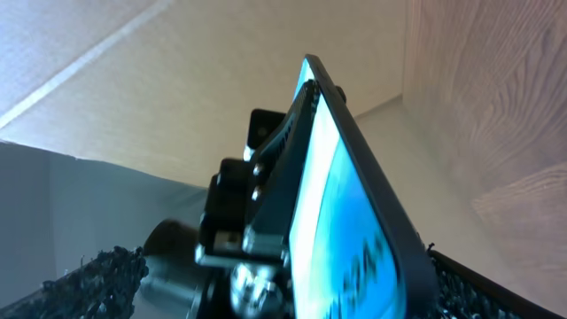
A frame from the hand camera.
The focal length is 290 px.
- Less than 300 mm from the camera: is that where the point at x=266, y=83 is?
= no
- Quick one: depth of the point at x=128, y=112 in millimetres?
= 566
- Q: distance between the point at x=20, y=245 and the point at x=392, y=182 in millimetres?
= 2483
